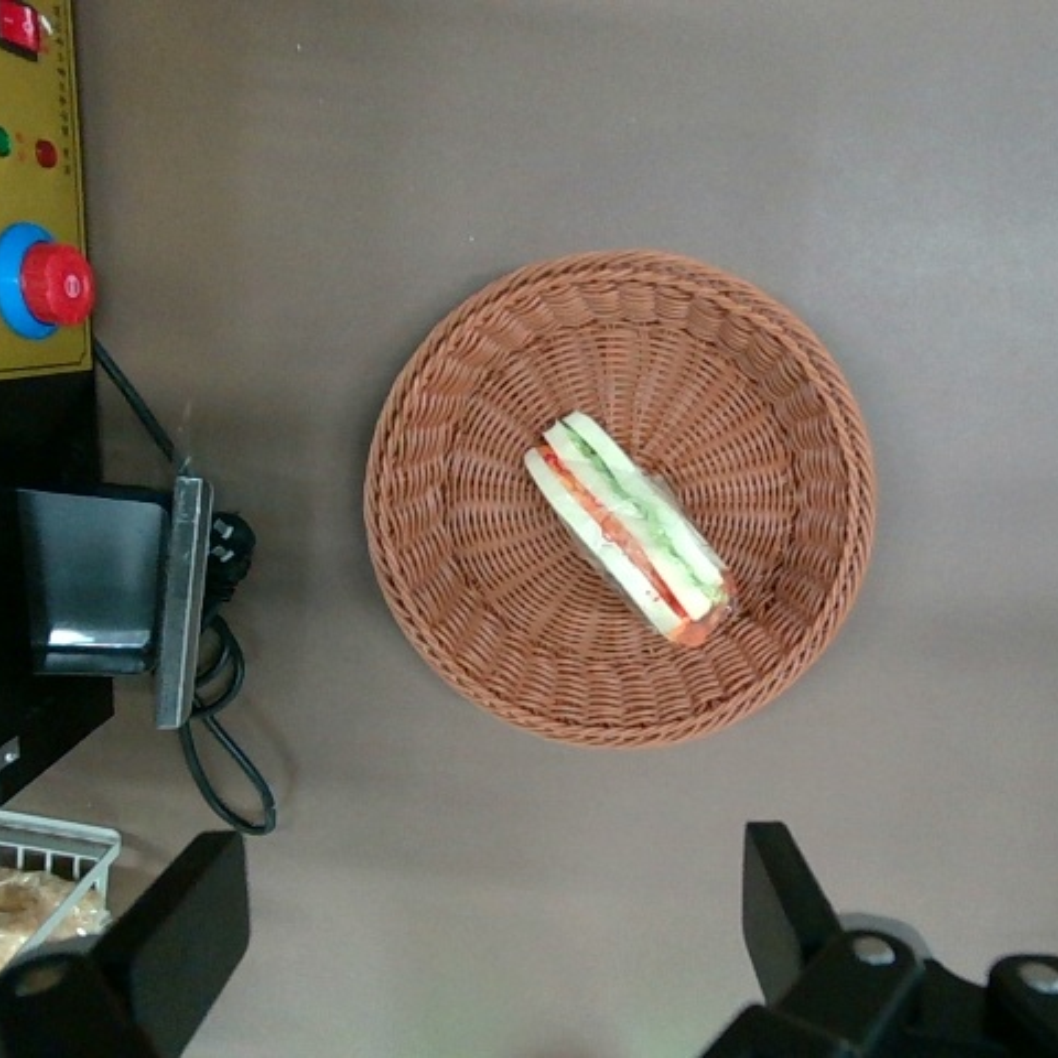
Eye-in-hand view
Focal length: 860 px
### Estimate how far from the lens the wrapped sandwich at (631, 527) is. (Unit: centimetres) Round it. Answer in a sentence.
The scene depth at the wrapped sandwich at (631, 527) is 47 cm.

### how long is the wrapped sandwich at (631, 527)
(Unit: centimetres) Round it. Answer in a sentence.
At its longest, the wrapped sandwich at (631, 527) measures roughly 15 cm.

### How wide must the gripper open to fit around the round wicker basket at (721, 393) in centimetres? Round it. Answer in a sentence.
Measured across, the round wicker basket at (721, 393) comes to 29 cm.

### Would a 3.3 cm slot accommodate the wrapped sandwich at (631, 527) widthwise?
Nope.

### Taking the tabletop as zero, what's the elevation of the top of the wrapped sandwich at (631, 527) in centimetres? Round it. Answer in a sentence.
The top of the wrapped sandwich at (631, 527) is 9 cm above the tabletop.

